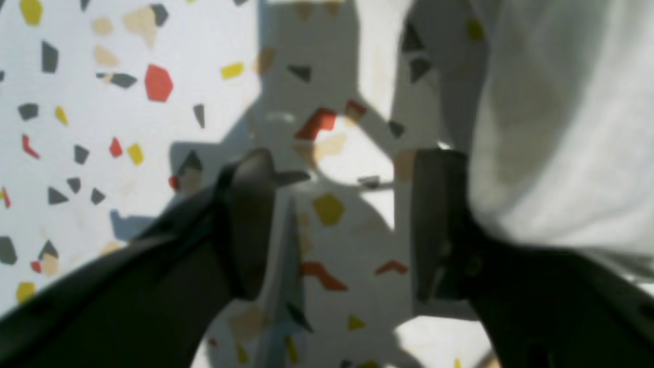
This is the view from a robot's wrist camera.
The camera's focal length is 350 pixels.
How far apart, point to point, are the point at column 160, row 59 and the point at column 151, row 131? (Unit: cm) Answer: 2.7
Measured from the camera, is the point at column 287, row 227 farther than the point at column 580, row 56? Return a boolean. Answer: True
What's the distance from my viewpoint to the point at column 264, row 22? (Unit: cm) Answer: 12.8
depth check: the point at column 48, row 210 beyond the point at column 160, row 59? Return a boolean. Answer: True
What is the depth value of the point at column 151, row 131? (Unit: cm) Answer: 14.5
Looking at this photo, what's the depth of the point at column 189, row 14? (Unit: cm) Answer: 13.4
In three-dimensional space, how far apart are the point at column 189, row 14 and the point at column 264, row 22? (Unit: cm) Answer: 2.9
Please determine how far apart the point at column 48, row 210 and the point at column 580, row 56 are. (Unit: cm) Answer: 21.6
